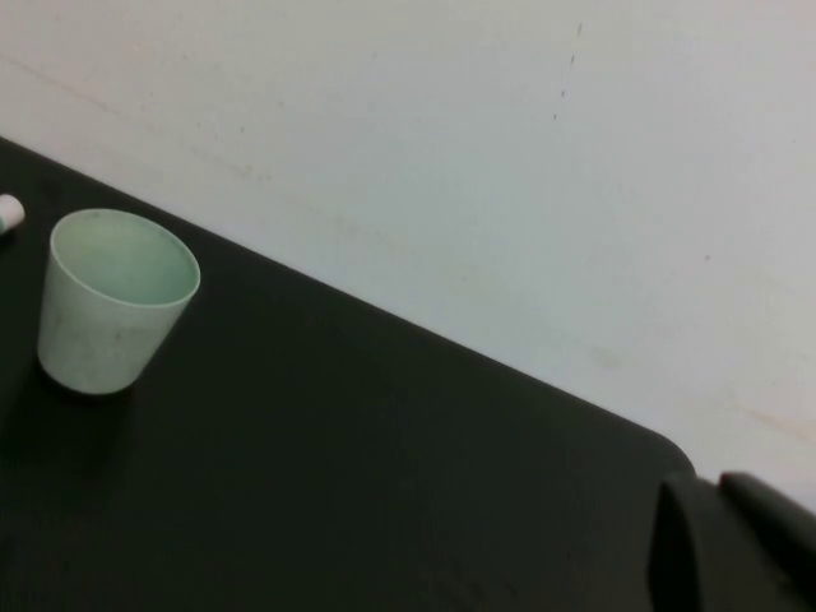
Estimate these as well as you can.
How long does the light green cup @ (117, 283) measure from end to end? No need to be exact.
10 centimeters.
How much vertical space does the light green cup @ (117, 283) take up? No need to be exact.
9 centimeters.
